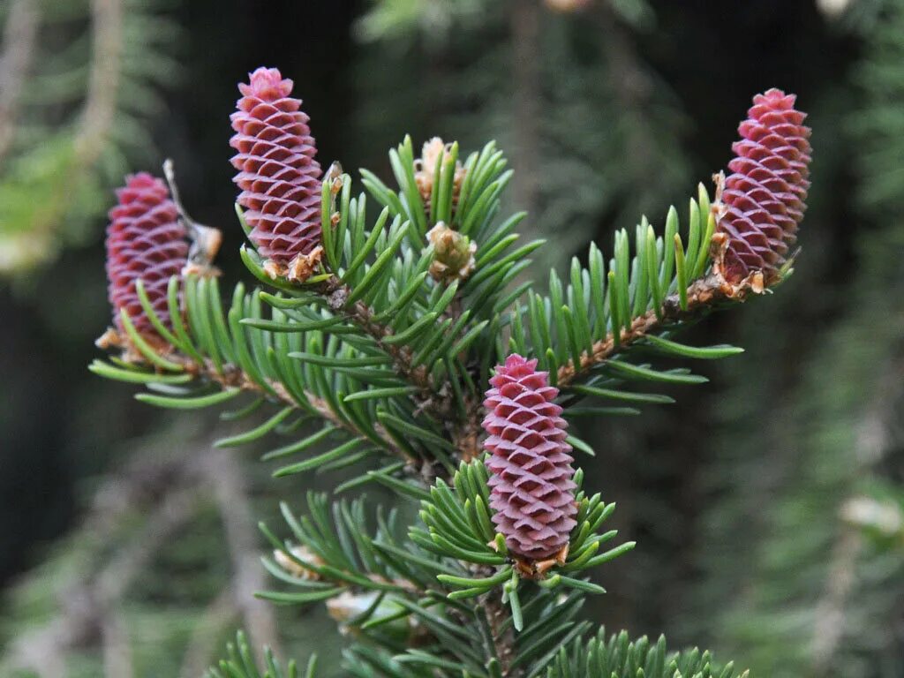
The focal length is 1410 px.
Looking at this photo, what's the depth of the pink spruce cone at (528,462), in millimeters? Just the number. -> 238
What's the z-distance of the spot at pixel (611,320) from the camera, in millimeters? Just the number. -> 268
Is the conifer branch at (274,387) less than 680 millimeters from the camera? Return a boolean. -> true
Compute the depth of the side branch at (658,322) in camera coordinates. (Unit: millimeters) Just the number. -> 267
